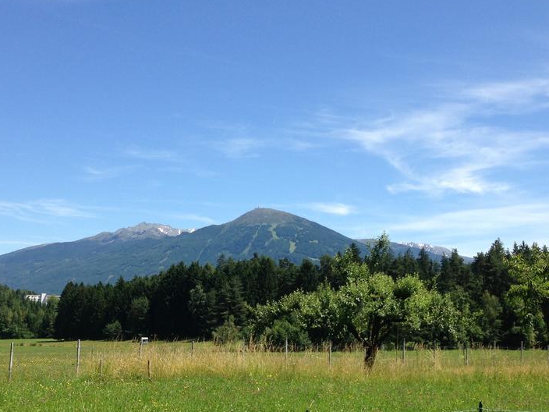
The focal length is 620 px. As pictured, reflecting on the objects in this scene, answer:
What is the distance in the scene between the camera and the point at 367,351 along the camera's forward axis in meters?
25.1

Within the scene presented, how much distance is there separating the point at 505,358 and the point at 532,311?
2242 millimetres

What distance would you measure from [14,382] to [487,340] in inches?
2501

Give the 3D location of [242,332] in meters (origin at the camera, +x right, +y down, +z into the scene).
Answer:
(-2.82, 11.25, 54.38)

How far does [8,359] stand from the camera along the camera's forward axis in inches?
1520

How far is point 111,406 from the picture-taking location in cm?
1373

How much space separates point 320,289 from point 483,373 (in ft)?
33.1

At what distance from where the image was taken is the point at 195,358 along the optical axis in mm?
21593

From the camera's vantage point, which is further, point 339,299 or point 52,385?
point 339,299

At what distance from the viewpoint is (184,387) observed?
1737 centimetres

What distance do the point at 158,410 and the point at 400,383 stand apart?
9269mm

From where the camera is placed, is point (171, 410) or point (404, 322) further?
point (404, 322)

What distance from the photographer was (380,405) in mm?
14807

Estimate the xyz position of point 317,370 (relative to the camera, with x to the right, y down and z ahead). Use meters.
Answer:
(1.52, 5.81, 21.60)

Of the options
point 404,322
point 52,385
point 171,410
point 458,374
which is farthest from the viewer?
point 404,322

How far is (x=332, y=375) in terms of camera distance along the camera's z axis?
20.9 meters

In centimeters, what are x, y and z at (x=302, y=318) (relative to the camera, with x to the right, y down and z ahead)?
(125, 513, 2778)

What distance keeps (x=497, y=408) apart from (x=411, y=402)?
2.03 metres

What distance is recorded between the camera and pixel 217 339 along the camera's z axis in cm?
2692

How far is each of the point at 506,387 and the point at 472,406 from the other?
17.0 ft

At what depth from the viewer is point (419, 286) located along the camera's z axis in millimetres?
25815

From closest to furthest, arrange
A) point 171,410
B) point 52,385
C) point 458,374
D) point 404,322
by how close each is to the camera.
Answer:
1. point 171,410
2. point 52,385
3. point 458,374
4. point 404,322

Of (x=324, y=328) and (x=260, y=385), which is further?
(x=324, y=328)
